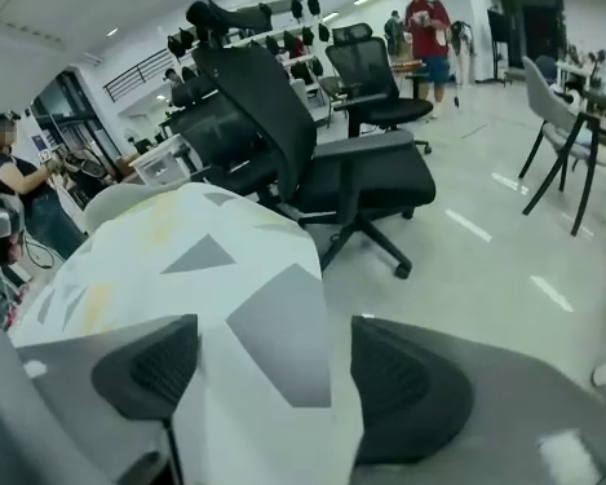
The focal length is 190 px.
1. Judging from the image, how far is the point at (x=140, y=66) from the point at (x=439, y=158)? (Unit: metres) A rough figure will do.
~8.78 m
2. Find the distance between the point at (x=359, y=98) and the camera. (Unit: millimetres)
~719 mm
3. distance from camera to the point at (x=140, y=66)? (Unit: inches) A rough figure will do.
~141 in
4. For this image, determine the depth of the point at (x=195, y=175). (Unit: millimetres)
~645 mm
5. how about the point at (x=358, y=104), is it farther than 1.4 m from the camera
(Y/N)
N
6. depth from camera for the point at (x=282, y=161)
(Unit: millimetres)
~574 mm
